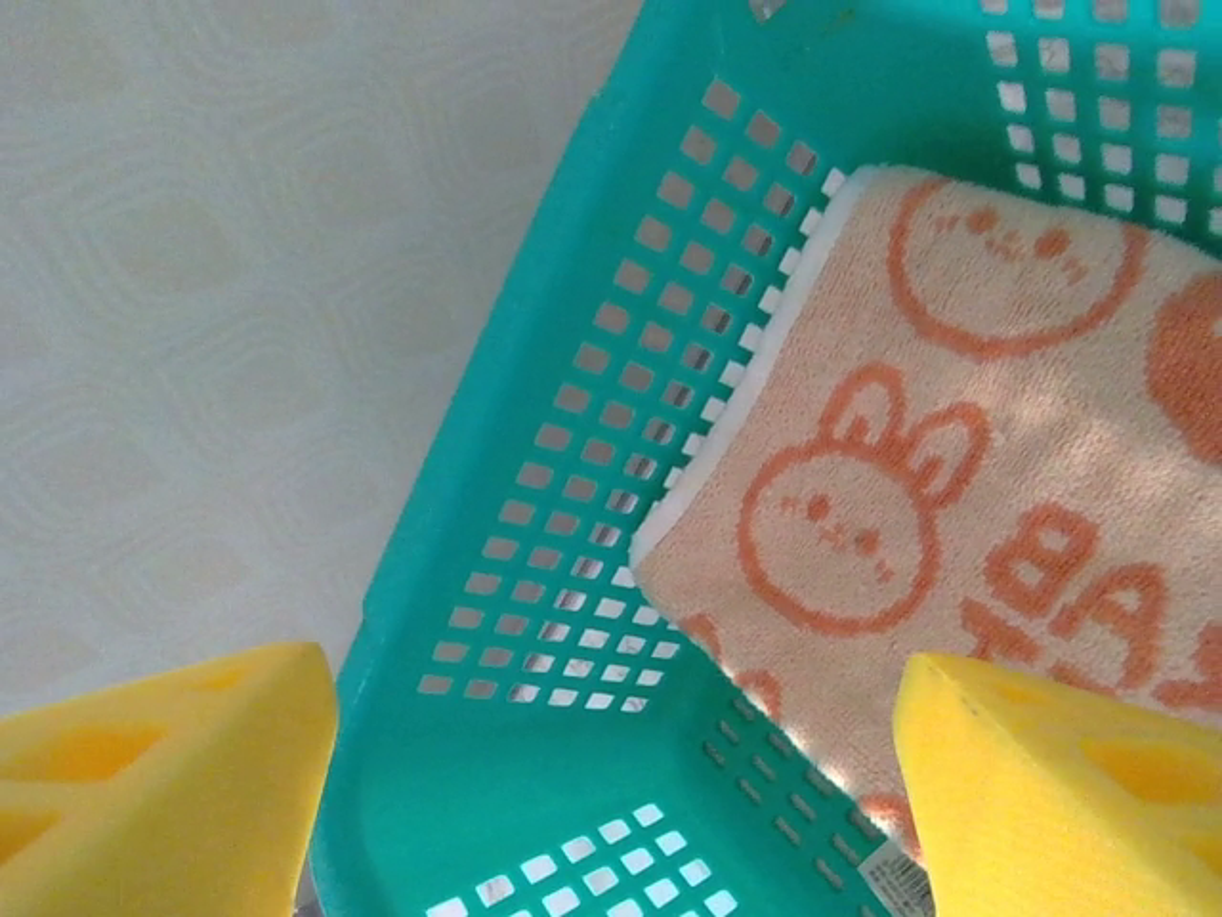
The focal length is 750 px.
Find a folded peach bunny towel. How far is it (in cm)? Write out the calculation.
Pixel: (955, 497)
Opposite edges: (837, 782), (1160, 235)
Size in pixels = sqrt((1160 - 837)**2 + (782 - 235)**2) = 635 px
Real size ~ 13.3 cm
Depth = focal length * real size / size in pixels = 750 * 13.3 / 635 = 15.7 cm
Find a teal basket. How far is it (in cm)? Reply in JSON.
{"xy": [556, 480], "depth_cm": 18.4}
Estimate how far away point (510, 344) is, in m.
0.163
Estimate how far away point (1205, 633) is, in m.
0.129
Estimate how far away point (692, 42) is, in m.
0.151
